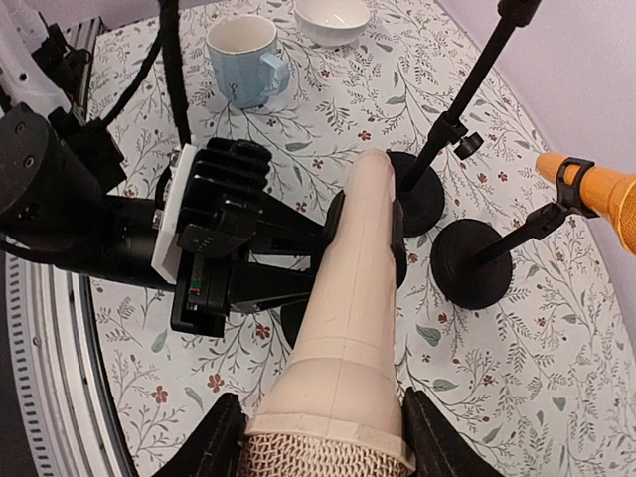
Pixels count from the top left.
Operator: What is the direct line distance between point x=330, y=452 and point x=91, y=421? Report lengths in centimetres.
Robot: 36.2 cm
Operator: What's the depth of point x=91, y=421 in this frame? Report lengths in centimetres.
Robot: 27.5 cm
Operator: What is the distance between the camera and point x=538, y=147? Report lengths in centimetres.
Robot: 47.3 cm
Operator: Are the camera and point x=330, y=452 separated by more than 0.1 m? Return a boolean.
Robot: false
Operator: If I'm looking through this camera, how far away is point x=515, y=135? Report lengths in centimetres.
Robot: 47.4 cm
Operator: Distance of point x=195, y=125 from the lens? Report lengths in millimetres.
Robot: 415 mm
